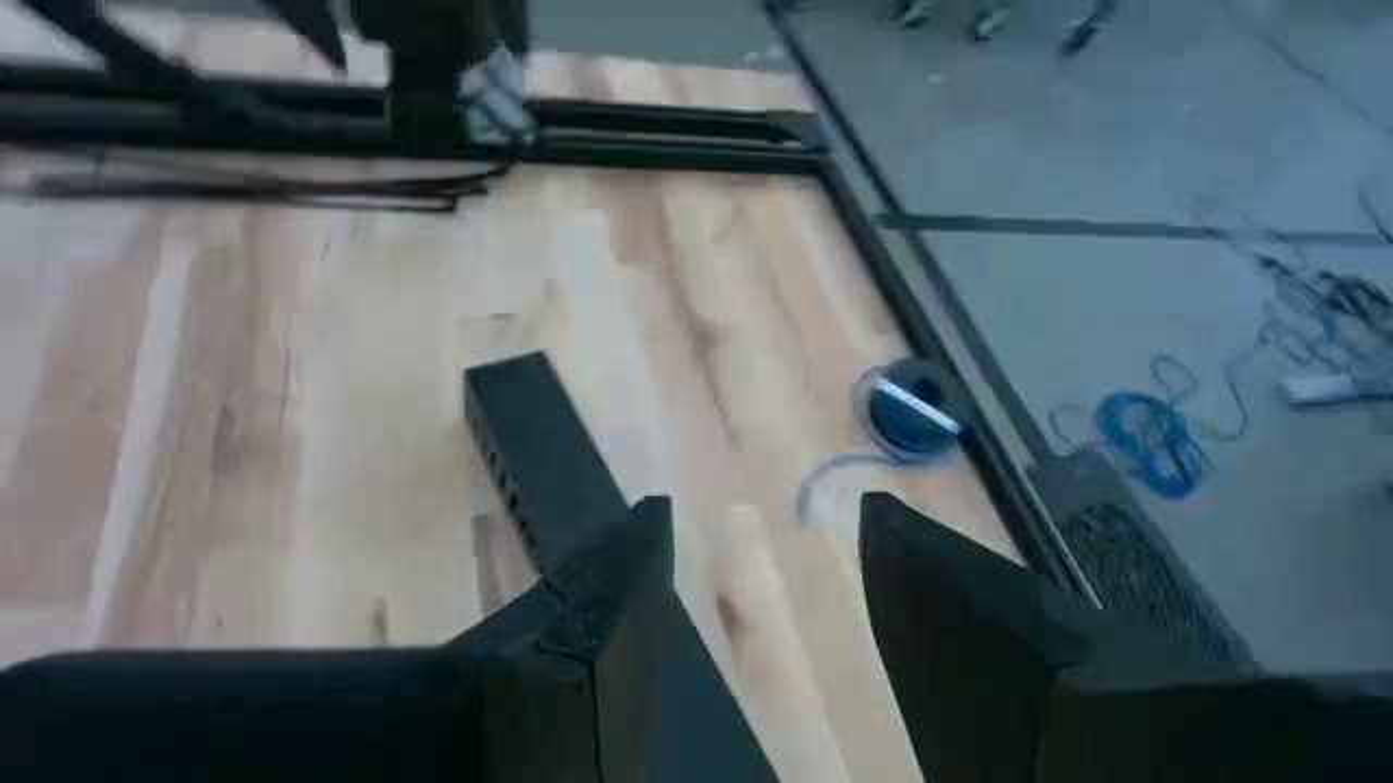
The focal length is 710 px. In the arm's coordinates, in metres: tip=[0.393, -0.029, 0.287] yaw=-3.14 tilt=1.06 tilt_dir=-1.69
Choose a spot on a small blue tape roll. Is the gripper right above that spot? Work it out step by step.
Small blue tape roll: at (910, 409)
Where the gripper would land: below the image
Gap right in the image ≈ 0.202 m
Gap up in the image ≈ 0.260 m
Image right, in the arm's axes = (cos(yaw), sin(yaw)) = (cos(-3.14), sin(-3.14)) = (-1.000, -0.002)
Image up, in the arm's axes = (-sin(yaw), cos(yaw)) = (0.002, -1.000)
Move = gap right * image right + gap up * image up = 0.202 * (-1.000, -0.002) + 0.260 * (0.002, -1.000) = (-0.201, -0.260) m
New position = tip + move = (0.393, -0.029) + (-0.201, -0.260) = (0.192, -0.289) m
Distance to move = sqrt((-0.201)^2 + (-0.260)^2) = 0.329 m
Lined up (within 0.02 m)? 0.329 >= 0.02, so no
